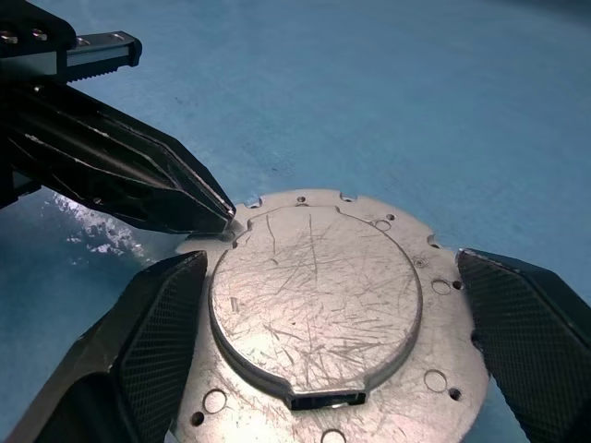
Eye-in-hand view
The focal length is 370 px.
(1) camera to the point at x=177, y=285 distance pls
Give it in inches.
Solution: 3.3 in
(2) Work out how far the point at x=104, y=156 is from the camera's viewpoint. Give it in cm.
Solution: 11.1 cm
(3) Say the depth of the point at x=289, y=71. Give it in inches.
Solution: 11.0 in
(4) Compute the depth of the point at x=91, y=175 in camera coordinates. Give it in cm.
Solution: 10.7 cm
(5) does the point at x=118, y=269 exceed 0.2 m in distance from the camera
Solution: No
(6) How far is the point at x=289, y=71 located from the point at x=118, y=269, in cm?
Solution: 19.7 cm
